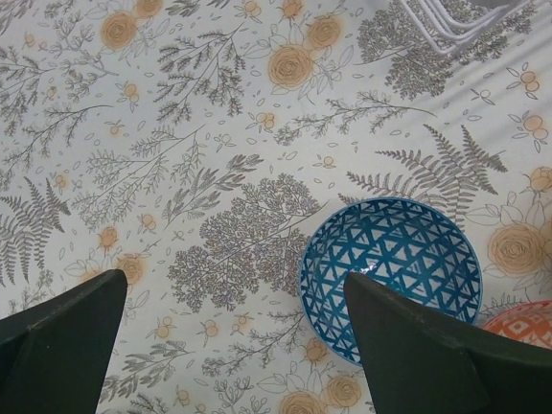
The dish rack at column 457, row 34 never gets reached by a sideways scan starting at the image centre if the scan goes which way, left or right?
Answer:
left
Which direction, right or left, would you tug the dish rack at column 457, row 34 to get it farther from the middle of the image?
Answer:
right
